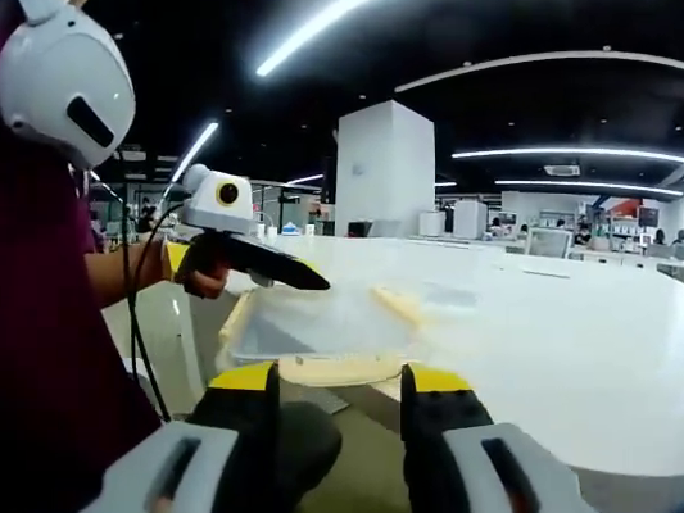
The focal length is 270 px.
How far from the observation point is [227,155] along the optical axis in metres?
5.252

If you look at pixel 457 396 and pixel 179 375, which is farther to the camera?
pixel 179 375

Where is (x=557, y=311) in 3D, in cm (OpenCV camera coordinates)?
(26.6, 6.9, 25.2)

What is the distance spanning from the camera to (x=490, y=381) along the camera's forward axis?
0.441 ft

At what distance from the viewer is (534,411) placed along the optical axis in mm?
97

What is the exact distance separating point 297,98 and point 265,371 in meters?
3.961

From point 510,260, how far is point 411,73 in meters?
2.818

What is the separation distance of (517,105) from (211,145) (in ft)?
18.049

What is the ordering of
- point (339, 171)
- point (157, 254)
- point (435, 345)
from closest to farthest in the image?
point (435, 345) < point (157, 254) < point (339, 171)

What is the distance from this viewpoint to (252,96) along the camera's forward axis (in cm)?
320.2

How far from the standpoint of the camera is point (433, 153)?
144.16 inches

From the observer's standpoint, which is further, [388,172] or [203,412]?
[388,172]

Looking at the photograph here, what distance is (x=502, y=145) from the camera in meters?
4.022

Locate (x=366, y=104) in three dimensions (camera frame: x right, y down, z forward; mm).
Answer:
(350, -2158, 3415)

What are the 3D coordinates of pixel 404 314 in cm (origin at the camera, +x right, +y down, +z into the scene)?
(6.4, 5.9, 26.6)

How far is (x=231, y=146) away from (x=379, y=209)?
357.1cm

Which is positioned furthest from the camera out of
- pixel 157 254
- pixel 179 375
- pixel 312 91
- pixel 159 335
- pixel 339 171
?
pixel 339 171

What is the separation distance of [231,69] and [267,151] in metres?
2.733

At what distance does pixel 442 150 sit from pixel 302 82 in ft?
9.829

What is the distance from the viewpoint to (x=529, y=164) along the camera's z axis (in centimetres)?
444.4

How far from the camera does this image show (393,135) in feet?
10.173

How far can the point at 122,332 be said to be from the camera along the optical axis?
1558mm

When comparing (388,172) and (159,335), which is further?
(388,172)
